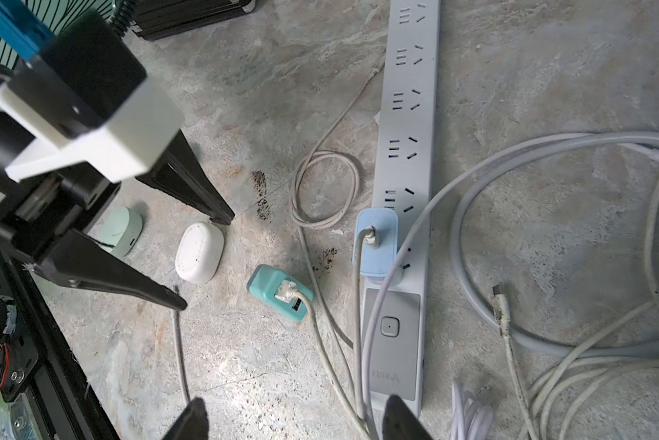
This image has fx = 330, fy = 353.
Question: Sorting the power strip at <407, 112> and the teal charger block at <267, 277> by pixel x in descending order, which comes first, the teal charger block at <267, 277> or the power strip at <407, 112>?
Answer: the power strip

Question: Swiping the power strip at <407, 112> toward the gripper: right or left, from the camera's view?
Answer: left

